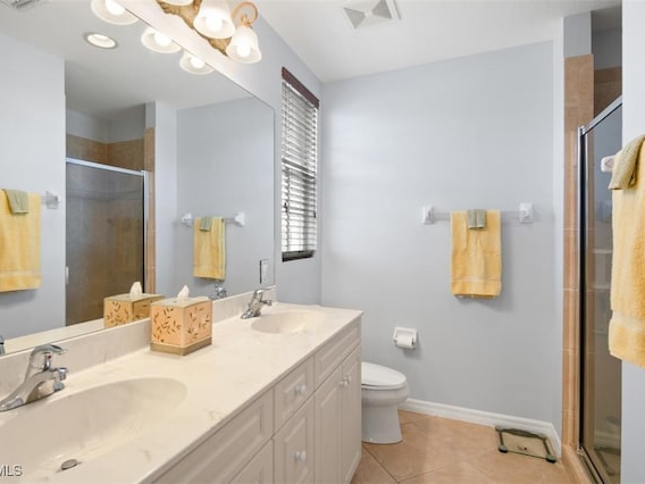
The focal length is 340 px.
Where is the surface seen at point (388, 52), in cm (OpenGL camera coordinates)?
(43, 124, -229)

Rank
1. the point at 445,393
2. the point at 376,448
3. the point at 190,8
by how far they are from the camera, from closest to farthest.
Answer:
the point at 190,8, the point at 376,448, the point at 445,393

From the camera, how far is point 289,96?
7.45 feet

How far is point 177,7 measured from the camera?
4.25 feet

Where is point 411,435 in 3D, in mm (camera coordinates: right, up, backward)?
(552, -1208, -2177)

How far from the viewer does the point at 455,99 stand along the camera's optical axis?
2384 millimetres

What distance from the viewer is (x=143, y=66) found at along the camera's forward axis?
4.04 ft

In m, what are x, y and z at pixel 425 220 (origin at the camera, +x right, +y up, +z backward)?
(0.70, 0.14, -2.41)

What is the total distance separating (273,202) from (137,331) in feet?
3.63

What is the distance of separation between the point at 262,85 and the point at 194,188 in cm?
80

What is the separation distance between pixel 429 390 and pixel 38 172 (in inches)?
98.0

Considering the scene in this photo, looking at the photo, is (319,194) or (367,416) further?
(319,194)

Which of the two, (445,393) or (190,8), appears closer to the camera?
(190,8)

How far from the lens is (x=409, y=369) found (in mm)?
2495

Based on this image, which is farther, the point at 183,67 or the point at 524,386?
the point at 524,386

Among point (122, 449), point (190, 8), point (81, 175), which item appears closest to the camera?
point (122, 449)

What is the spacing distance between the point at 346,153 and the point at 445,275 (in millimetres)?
1145

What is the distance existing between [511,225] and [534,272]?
320 millimetres

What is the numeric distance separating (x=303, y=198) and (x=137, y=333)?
159cm

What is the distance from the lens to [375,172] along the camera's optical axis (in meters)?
2.57

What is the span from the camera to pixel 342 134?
8.75 feet

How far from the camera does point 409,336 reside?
2.42m

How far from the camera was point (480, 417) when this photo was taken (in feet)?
7.65
